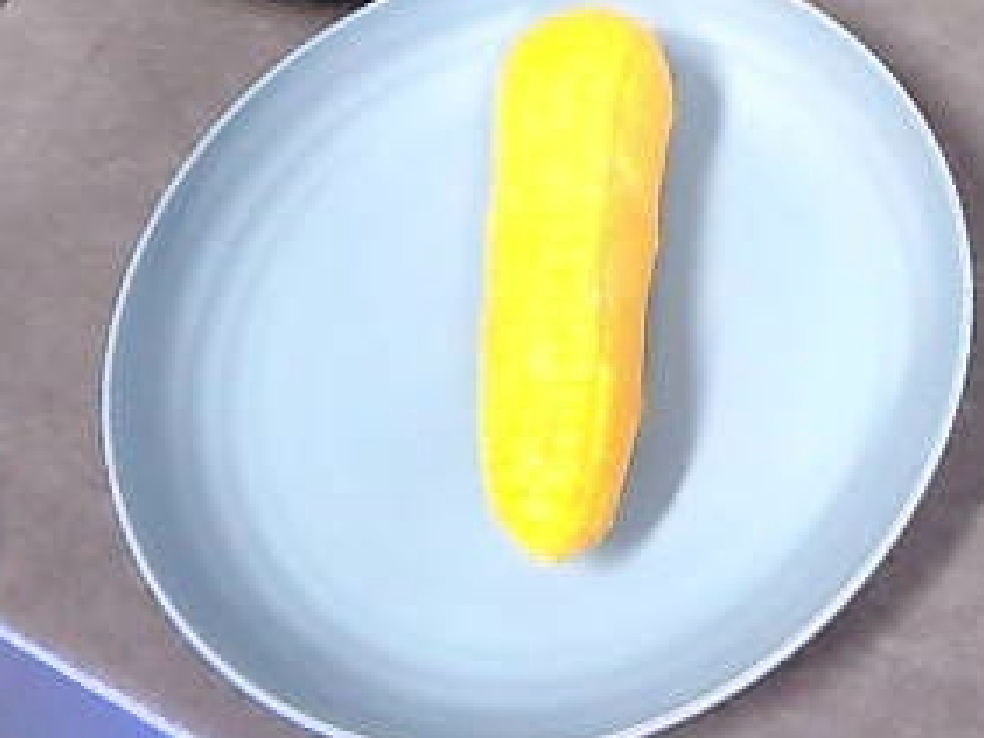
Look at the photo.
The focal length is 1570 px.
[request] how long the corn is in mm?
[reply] About 129 mm.
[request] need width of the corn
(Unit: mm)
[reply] About 36 mm.
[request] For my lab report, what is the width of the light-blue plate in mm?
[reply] About 202 mm.
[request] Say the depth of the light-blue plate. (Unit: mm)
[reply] About 363 mm.
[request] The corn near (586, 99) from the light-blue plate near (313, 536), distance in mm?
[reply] About 119 mm.
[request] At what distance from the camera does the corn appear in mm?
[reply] About 365 mm.
